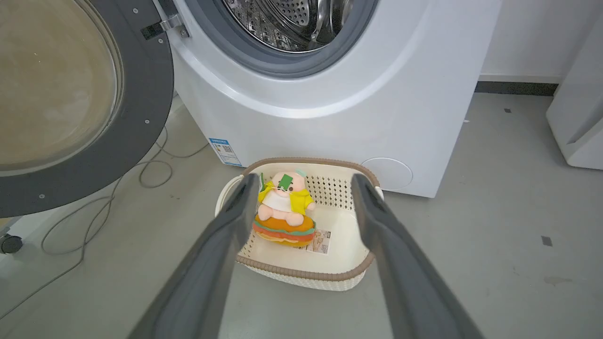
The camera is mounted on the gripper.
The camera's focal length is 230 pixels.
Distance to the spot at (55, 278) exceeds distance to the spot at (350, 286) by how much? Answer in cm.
20.0 cm.
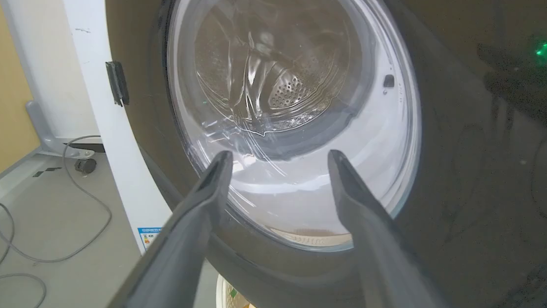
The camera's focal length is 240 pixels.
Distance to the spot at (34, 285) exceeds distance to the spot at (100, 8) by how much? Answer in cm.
24.4 cm.
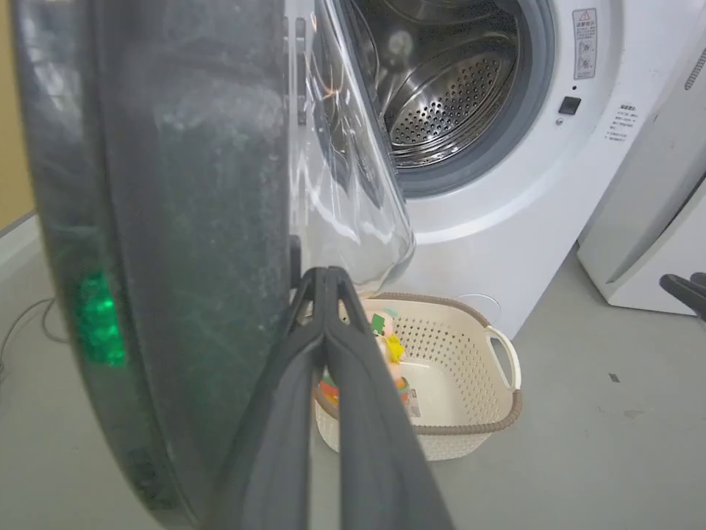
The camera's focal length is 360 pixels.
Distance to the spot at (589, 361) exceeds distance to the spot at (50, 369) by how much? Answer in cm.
17.1 cm.
